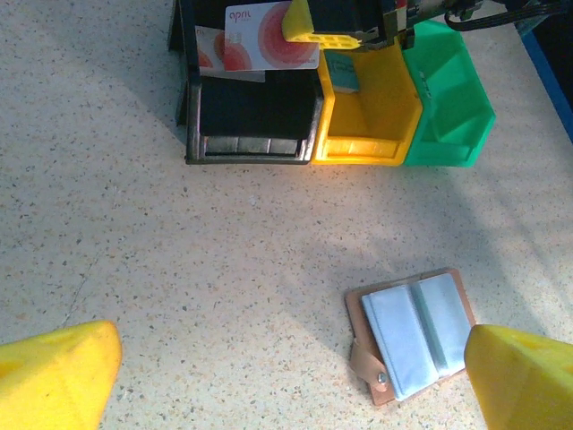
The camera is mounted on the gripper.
Please report the distance between the fingertips and the black square plastic bin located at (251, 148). Measure in cm.
24.6
In this wrist-cam shot, should you move up or down to point straight at the teal-green card?
up
gripper has to go left to reach the teal-green card?
no
Left of the end effector or right of it, where's the salmon-pink bifold card holder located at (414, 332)?
right
